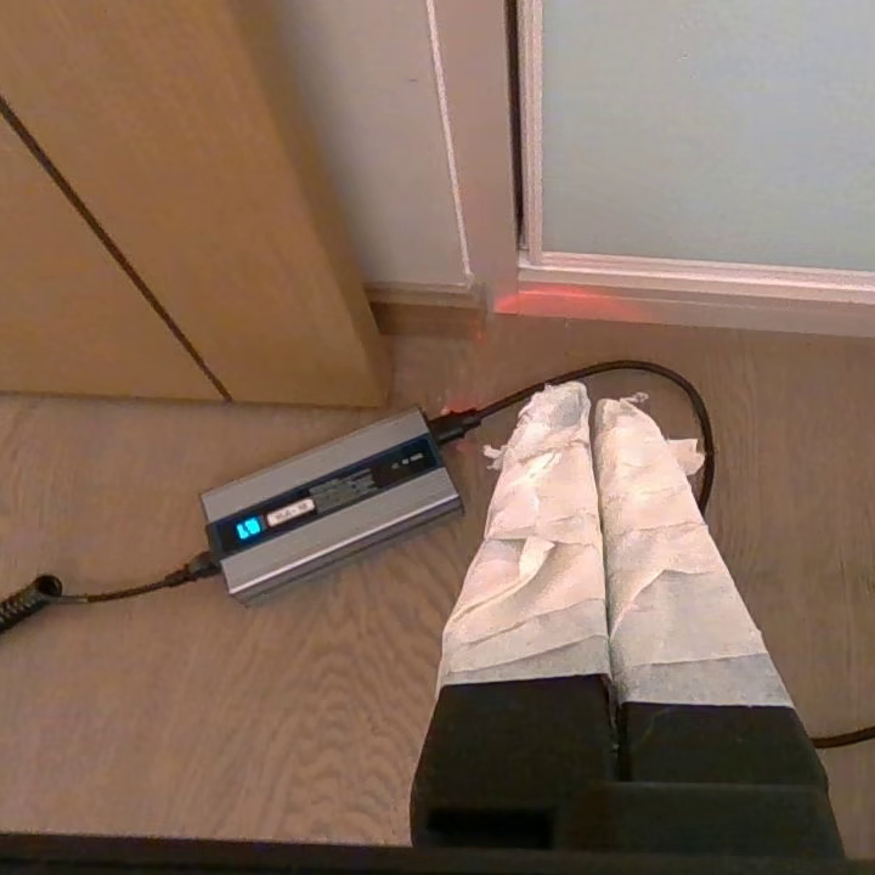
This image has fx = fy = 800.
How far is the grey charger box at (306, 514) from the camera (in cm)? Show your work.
Real size ≈ 21.4 cm
Opposite edges: (213, 553), (441, 459)
Size in pixels = √((441 - 213)² + (553 - 459)²) = 247 px
Distance = focal length · real size / size in pixels = 800 · 21.4 / 247 = 69.3 cm
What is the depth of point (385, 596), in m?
0.723
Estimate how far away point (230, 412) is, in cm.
80.2
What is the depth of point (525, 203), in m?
0.719
